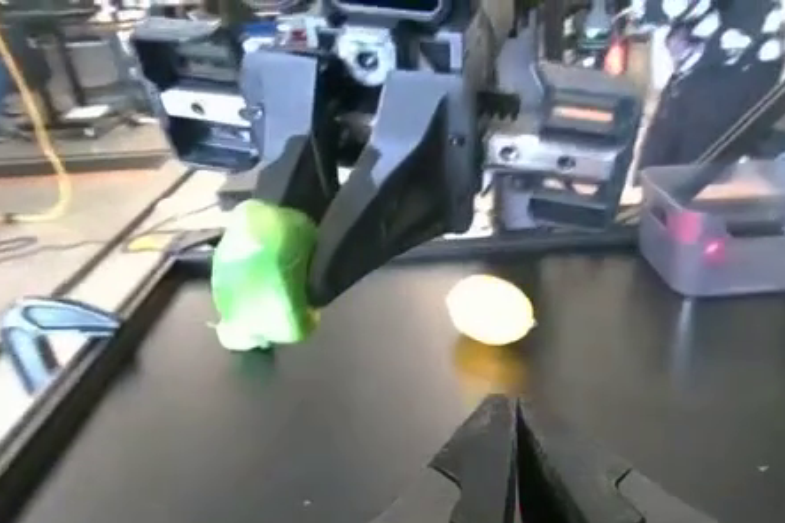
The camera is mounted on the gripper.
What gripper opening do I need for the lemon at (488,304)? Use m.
0.065
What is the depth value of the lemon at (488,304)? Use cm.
44.0
